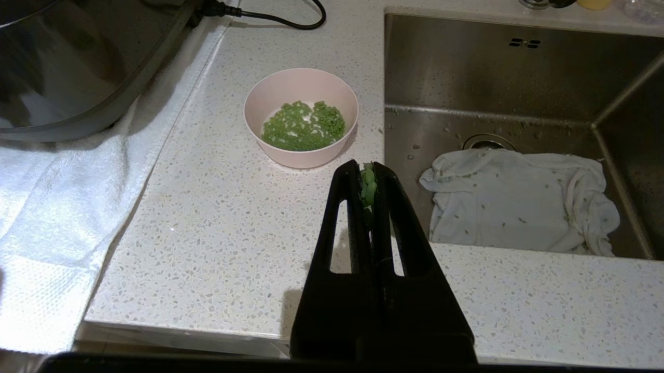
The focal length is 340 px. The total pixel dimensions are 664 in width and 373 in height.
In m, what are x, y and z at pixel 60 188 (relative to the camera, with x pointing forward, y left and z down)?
(0.324, 0.268, 0.001)

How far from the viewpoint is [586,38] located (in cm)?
52.8

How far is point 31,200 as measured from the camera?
1.038 ft

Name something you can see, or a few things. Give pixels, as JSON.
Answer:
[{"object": "bowl", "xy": [301, 150]}]

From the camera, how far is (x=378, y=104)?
0.40 meters

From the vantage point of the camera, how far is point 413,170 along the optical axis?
0.59m

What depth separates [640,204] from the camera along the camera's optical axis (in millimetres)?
564

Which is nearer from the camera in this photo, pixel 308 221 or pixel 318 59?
pixel 308 221

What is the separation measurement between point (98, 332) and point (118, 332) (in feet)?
0.05

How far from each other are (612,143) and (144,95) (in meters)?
0.77

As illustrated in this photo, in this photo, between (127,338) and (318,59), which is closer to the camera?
(127,338)

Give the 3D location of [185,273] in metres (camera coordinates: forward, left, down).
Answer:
(0.290, 0.129, 0.074)

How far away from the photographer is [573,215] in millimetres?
546

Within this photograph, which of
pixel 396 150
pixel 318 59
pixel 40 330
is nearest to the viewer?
pixel 40 330

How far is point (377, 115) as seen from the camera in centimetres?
39.1

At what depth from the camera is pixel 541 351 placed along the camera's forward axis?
0.27m

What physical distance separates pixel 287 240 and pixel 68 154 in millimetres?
244

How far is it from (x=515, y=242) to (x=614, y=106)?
1.117 ft
